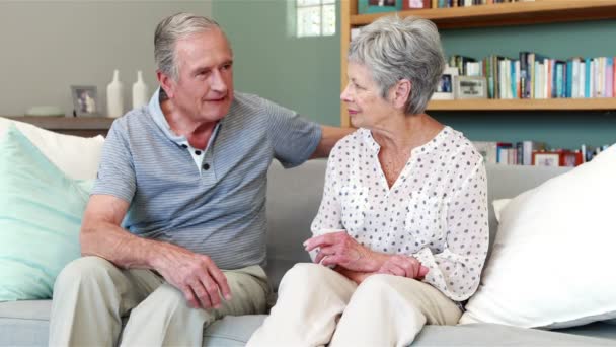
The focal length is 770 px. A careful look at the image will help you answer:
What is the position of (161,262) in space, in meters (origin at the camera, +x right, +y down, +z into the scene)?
(-0.30, 0.18, 1.57)

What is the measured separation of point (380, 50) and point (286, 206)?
703 mm

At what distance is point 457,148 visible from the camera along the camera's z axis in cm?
168

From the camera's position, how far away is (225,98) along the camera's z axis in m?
1.92

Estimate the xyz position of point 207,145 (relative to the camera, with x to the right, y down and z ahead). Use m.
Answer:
(-0.25, -0.07, 1.92)

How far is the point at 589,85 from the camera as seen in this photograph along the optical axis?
3574 millimetres

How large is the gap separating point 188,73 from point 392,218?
2.03 ft

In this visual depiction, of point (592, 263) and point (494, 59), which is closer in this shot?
point (592, 263)

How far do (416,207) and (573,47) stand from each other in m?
2.52

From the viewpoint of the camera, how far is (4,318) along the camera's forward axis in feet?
5.62

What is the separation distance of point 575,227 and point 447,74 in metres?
2.39

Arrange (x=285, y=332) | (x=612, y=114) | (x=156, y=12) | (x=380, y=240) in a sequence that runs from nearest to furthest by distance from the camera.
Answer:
(x=285, y=332)
(x=380, y=240)
(x=612, y=114)
(x=156, y=12)

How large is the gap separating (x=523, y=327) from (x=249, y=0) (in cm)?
372

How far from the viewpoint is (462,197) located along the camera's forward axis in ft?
5.32

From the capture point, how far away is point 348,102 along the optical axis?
5.80ft

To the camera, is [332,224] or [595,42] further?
[595,42]

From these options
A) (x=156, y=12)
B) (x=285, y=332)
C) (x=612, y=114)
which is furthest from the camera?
(x=156, y=12)

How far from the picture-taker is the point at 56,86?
13.4ft

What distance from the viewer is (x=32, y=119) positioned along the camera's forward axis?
141 inches

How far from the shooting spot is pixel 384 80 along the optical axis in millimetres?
1707

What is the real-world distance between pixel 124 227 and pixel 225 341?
0.54m

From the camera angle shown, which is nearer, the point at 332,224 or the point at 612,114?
the point at 332,224

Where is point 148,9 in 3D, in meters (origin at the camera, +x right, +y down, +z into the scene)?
(-0.95, -0.97, 4.55)
